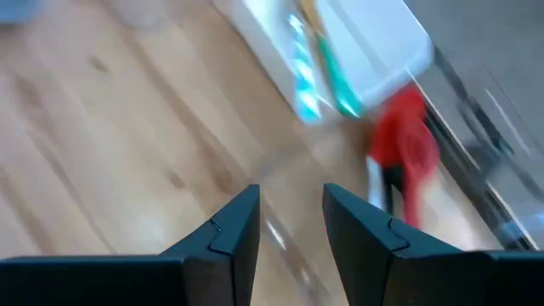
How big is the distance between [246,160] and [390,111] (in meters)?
0.163

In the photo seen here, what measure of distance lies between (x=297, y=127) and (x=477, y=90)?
27.1cm

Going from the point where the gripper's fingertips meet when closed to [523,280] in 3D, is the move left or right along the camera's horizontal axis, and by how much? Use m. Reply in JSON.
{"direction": "right", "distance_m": 0.022}

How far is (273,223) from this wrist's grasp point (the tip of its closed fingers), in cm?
18.9

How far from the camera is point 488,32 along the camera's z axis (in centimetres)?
41.1

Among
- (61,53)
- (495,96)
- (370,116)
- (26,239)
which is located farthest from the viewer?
(495,96)

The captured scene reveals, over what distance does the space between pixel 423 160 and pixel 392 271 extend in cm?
25.5

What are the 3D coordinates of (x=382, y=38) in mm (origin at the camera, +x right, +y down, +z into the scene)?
(124, -125, 305)

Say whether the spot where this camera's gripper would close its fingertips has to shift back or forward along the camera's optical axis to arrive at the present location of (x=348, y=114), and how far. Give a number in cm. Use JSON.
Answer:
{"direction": "forward", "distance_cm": 13.4}

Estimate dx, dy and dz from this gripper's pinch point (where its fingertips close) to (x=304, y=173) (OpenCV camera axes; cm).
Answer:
(2.7, 0.6, 19.8)

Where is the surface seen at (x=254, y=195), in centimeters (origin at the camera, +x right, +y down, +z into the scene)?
(-0.5, 1.5, 9.5)

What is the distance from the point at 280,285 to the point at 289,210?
0.247ft

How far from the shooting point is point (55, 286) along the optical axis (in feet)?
0.115

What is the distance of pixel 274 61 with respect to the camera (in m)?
0.277

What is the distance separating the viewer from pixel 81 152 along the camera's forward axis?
0.263 metres

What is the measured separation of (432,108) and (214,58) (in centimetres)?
27.3

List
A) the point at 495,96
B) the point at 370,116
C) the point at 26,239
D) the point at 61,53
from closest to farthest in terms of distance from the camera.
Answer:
the point at 26,239
the point at 61,53
the point at 370,116
the point at 495,96

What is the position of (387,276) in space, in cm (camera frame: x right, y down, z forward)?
(2.7, 2.9, 6.3)

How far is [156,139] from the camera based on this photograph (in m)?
0.280

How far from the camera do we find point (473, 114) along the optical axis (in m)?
0.367

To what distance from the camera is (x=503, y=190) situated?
1.114ft

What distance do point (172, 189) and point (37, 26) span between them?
0.211m

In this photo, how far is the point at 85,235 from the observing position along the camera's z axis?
9.87 inches

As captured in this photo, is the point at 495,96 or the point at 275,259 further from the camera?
the point at 495,96

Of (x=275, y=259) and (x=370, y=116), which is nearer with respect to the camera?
(x=275, y=259)

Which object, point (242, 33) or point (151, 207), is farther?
point (242, 33)

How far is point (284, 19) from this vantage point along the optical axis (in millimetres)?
326
